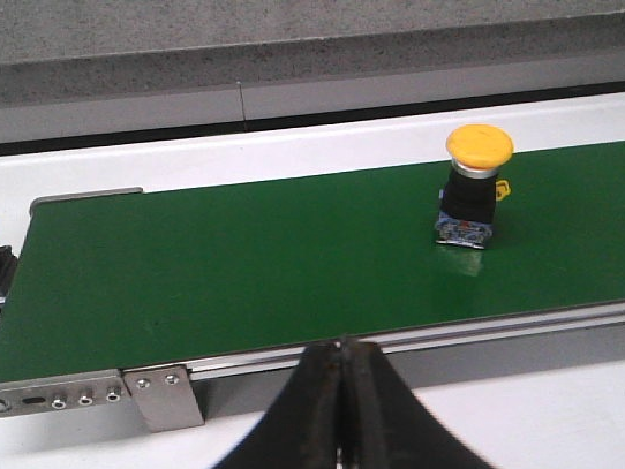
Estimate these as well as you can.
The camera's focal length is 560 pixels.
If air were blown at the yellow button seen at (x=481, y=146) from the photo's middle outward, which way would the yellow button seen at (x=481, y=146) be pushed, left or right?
right
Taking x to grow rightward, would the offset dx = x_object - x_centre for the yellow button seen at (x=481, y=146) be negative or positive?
positive
